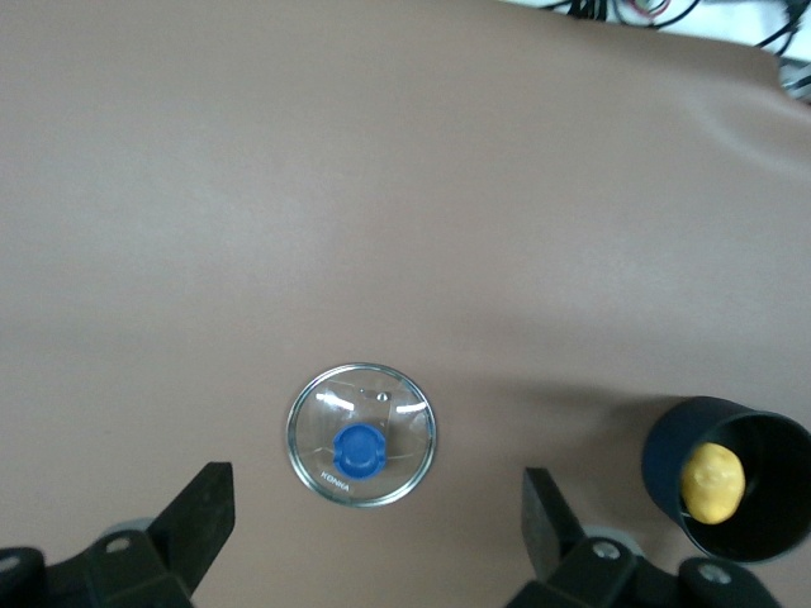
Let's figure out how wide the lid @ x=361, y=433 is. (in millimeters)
I'd say 171 mm.
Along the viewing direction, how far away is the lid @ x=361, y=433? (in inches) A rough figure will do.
21 in or so.
